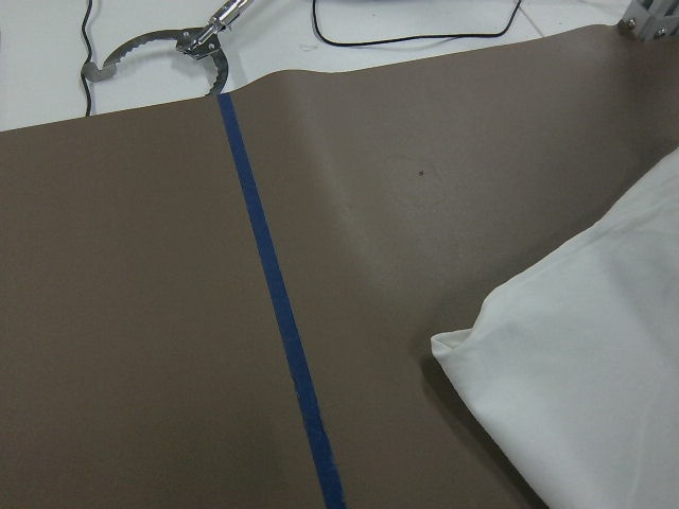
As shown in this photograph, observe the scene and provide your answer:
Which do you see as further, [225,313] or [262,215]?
[262,215]

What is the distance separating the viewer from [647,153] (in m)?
0.37

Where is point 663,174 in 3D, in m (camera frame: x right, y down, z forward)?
(0.237, -0.061, 0.360)

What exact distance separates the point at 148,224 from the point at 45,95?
0.32 metres

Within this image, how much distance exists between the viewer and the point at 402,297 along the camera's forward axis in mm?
301

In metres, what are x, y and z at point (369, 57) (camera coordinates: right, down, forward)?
(0.035, -0.235, 0.580)

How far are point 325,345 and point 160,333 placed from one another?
94 millimetres

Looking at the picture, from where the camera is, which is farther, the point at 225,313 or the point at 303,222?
the point at 303,222

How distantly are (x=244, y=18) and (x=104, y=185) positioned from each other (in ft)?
1.20

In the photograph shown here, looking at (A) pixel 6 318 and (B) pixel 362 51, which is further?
(B) pixel 362 51

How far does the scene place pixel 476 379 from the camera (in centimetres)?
27.4

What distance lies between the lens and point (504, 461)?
256mm

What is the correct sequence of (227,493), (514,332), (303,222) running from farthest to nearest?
(303,222)
(514,332)
(227,493)

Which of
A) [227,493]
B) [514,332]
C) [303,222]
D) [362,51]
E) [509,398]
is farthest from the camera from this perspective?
[362,51]

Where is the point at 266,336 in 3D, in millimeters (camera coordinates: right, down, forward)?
(-42, 46, 284)

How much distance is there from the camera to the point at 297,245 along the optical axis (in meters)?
0.32

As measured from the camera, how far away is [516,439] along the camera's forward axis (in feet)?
0.85

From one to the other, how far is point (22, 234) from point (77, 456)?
0.487ft

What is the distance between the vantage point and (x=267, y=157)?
13.90 inches

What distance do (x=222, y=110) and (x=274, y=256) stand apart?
0.447ft

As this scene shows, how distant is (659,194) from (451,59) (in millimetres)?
193

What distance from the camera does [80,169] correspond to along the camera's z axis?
34.1 centimetres

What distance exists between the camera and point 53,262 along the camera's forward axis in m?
0.30
